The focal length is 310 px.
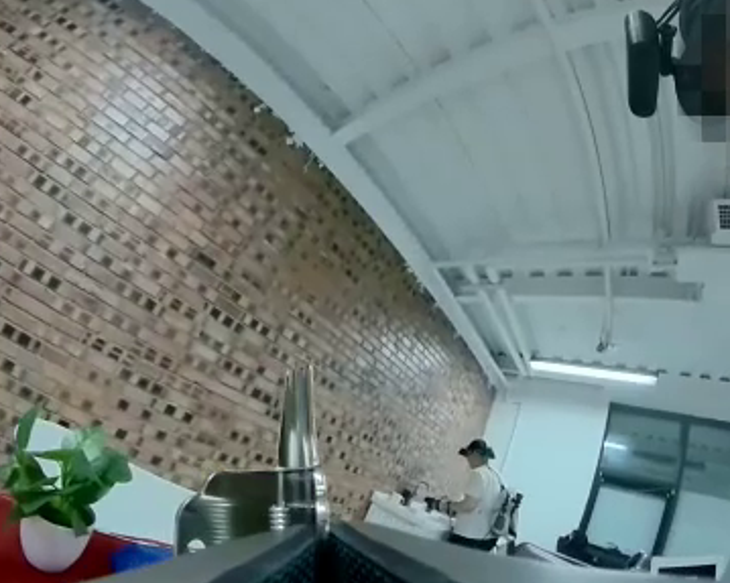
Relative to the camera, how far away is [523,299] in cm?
292.4

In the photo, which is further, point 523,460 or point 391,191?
point 523,460

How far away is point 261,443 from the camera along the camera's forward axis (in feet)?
5.08

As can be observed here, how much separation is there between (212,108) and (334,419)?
2.06m

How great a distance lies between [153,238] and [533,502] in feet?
15.14

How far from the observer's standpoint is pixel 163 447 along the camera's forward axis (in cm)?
115.5

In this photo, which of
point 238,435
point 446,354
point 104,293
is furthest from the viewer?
point 446,354

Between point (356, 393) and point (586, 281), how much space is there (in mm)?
2281

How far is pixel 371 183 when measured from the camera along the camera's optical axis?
2.40 meters

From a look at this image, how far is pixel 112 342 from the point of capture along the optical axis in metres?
1.07

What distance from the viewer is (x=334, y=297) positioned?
2.04 metres

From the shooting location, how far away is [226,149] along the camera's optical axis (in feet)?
5.15

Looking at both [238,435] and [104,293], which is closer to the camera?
[104,293]

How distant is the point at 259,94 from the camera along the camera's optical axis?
5.718ft

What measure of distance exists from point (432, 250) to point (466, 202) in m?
0.78

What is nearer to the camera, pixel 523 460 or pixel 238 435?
pixel 238 435

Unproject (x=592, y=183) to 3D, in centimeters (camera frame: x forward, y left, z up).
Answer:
(190.8, -154.4, 79.5)

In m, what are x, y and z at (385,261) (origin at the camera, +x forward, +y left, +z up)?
(2.466, -0.160, 0.242)

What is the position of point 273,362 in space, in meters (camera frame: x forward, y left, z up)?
(1.659, 0.520, -0.394)

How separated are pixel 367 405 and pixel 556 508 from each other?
9.964 feet

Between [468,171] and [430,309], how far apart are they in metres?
1.25

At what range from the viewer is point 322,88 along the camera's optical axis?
6.945 feet

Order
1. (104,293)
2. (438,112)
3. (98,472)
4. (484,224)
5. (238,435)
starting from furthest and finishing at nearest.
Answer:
(484,224) > (438,112) > (238,435) > (104,293) > (98,472)
